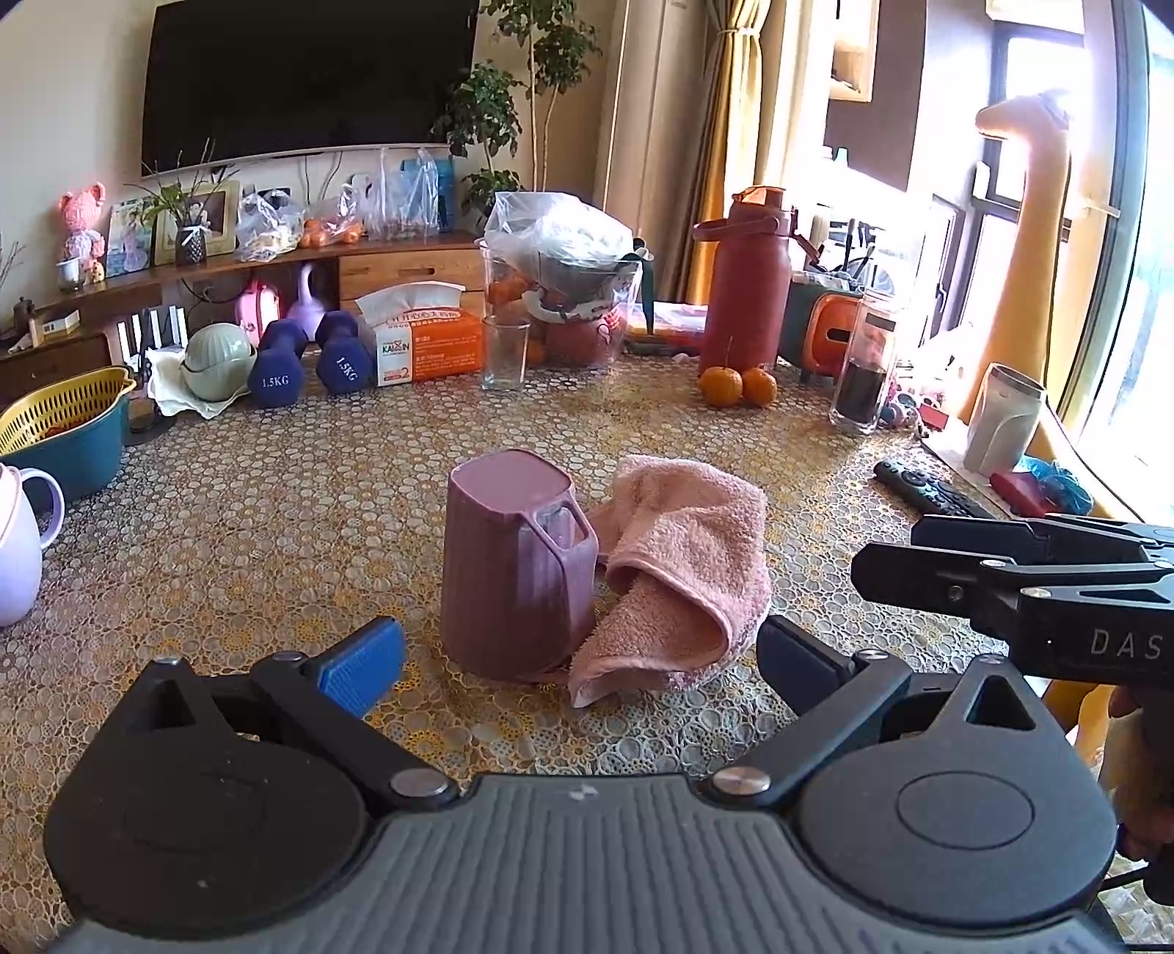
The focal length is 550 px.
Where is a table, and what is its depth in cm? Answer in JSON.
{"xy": [221, 528], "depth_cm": 35.4}
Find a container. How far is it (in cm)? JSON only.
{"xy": [514, 573], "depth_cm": 24.6}
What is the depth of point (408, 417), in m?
0.533
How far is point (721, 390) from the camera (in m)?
0.624
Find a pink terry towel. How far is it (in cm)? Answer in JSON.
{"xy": [683, 566], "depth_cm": 26.5}
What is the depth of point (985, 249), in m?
2.159
